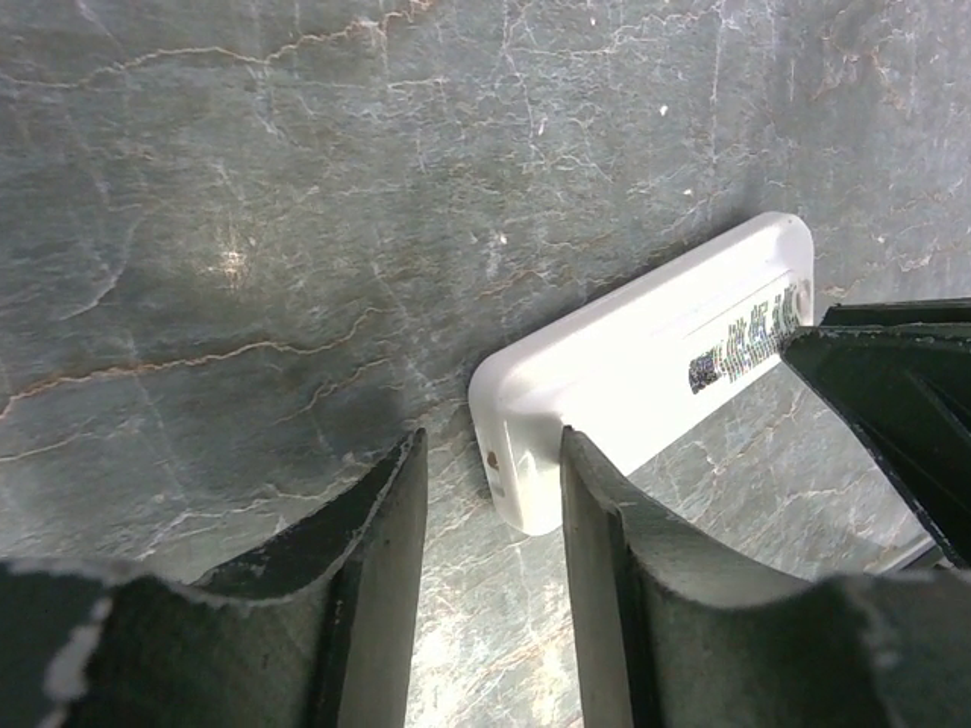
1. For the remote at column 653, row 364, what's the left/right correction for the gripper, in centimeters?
4.2 centimeters to the right.
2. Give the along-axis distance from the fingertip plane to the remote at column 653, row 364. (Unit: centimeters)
3.0 centimeters.
